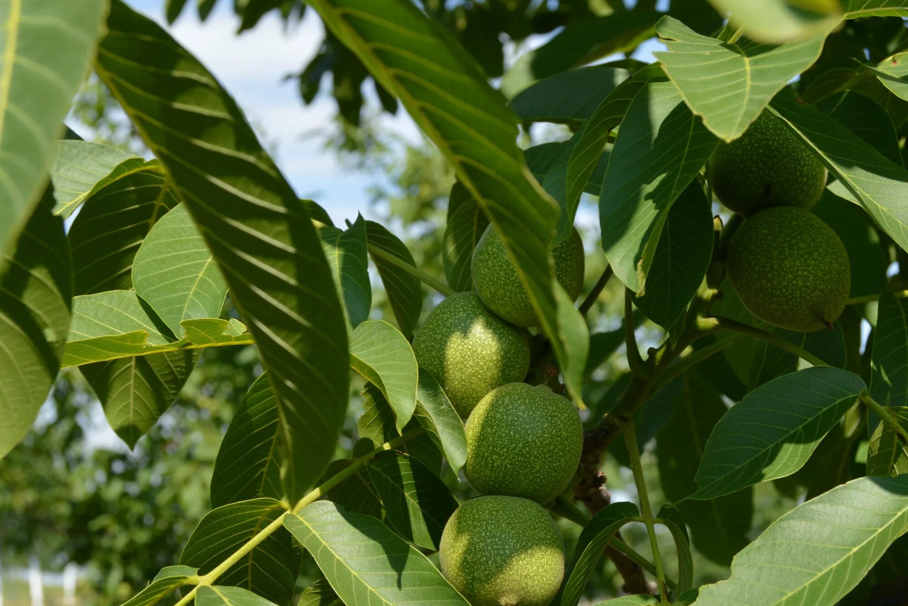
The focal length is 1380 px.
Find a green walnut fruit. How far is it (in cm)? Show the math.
Pixel: (470, 350)
Edge pixels: (428, 316), (517, 381)
Size in the image = sqrt((517 - 428)**2 + (381 - 316)**2) = 110 px
True size ~ 4.8 cm
Distance = focal length * true size / size in the image = 1380 * 4.8 / 110 = 60.2 cm
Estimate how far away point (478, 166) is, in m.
0.377
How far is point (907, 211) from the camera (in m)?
0.495
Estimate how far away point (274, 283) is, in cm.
38.3
